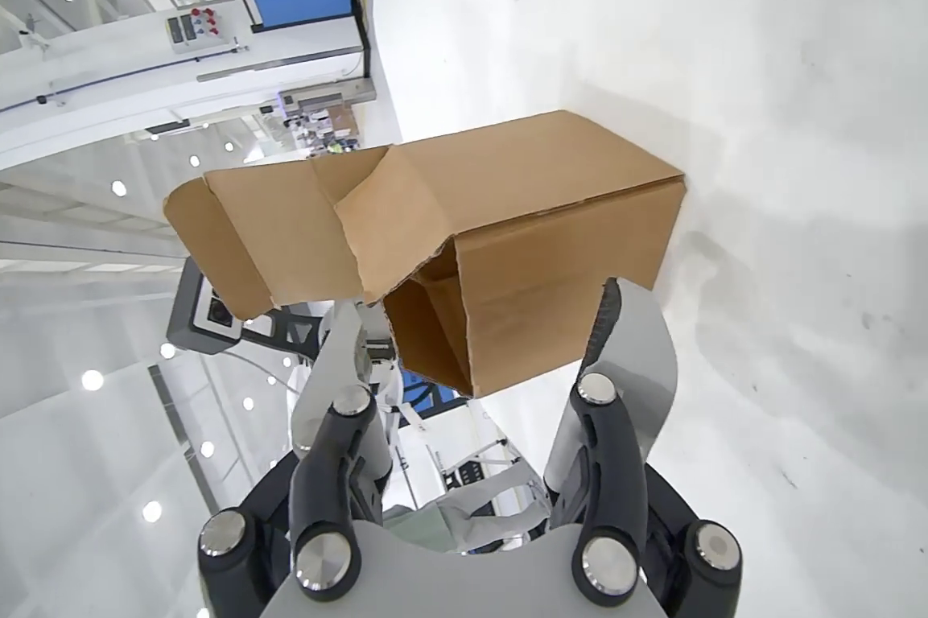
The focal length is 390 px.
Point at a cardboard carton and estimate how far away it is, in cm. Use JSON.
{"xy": [489, 239], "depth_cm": 10.9}
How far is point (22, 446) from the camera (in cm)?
301.0
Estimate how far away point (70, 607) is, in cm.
286.4
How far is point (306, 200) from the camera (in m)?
0.163
